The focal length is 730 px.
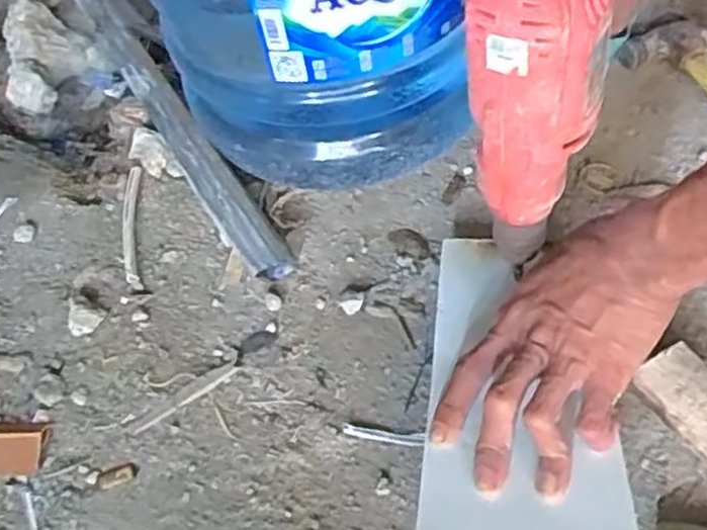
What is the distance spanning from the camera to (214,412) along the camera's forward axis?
1.686 ft

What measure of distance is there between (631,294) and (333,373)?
0.21 m

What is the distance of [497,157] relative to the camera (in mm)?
397

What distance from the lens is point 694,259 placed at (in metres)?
0.36

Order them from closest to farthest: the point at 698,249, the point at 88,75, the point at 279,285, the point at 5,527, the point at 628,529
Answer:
the point at 698,249, the point at 628,529, the point at 5,527, the point at 279,285, the point at 88,75

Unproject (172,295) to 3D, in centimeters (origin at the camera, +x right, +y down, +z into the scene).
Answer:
(-14.2, 2.4, 56.6)

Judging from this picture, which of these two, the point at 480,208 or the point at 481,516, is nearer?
the point at 481,516

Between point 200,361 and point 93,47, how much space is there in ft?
1.25

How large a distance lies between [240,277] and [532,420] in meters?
0.26

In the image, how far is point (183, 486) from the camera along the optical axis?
48.5 cm

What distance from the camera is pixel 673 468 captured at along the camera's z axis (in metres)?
0.48

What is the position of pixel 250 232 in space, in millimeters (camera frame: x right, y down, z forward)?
(-78, -25, 552)

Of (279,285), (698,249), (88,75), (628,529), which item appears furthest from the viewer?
(88,75)

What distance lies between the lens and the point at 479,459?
42.4 cm

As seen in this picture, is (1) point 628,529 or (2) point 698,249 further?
(1) point 628,529

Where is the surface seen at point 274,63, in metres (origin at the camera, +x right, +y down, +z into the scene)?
(-0.050, -0.128, 0.461)

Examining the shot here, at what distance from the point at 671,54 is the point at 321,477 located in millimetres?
459

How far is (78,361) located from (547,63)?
38.6cm

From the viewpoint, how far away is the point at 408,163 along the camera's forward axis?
21.56 inches

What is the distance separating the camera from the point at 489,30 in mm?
337

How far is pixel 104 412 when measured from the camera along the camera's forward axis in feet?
1.69

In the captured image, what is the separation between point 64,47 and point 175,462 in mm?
451

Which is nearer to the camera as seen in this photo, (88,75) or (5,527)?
(5,527)
